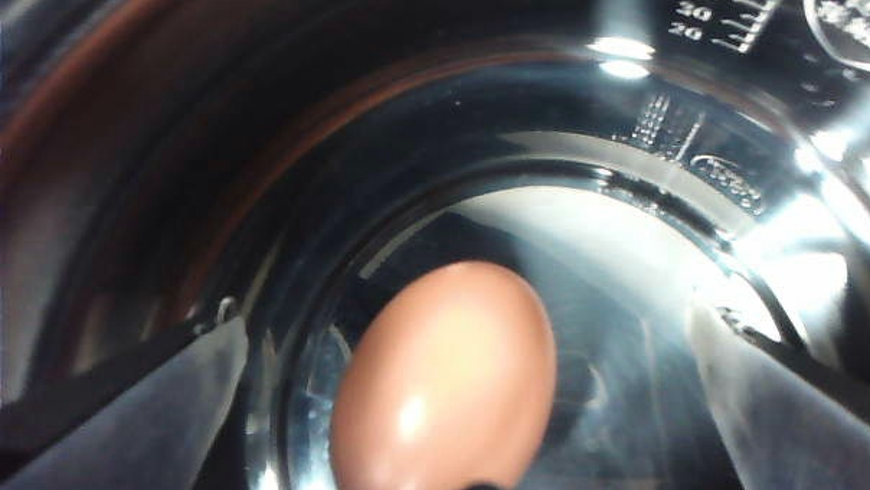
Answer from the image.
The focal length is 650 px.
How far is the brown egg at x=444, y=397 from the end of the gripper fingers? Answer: Roughly 2.0 centimetres.
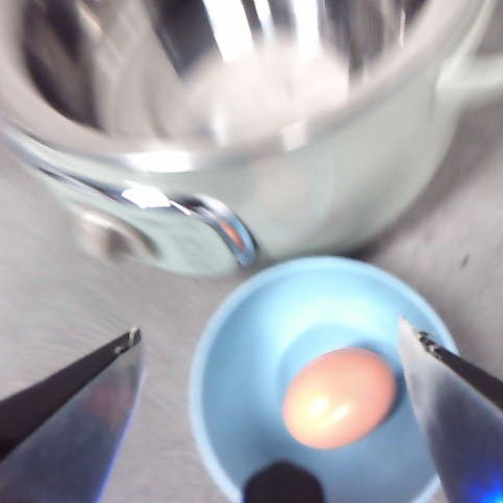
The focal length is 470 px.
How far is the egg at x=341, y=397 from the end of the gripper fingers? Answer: Roughly 10.3 centimetres.
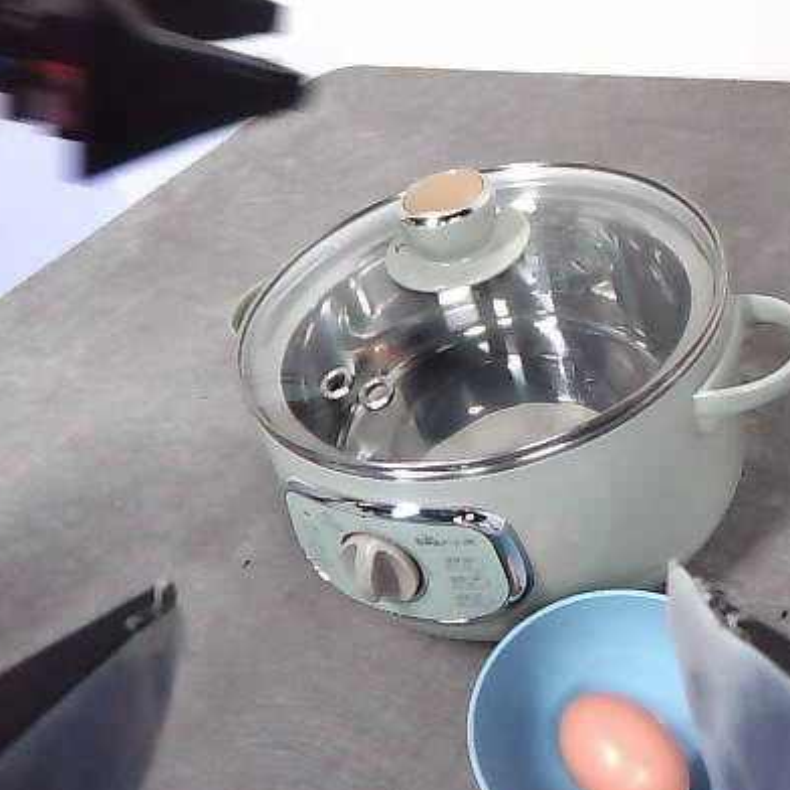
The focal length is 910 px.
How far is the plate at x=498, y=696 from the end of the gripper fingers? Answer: Roughly 26.6 centimetres.
